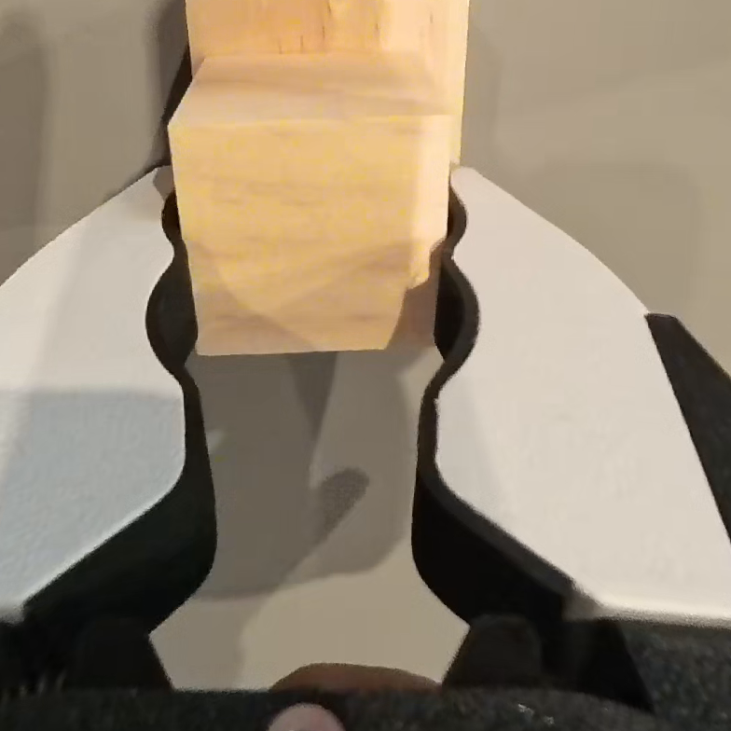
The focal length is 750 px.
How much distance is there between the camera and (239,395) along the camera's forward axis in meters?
0.24

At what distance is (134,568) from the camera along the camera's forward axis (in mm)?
73

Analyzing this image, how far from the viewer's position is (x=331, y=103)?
0.342ft

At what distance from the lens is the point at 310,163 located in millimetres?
102

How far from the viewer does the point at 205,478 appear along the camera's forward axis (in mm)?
78

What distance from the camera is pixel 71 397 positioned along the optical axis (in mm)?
82

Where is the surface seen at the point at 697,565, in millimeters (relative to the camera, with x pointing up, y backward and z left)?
(-16, -71, -28)

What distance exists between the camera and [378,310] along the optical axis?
11.9 cm

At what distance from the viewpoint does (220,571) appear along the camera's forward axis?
11.18 inches

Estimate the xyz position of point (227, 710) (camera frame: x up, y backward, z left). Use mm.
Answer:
(-23, -57, 10)

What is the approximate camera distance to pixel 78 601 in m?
0.07
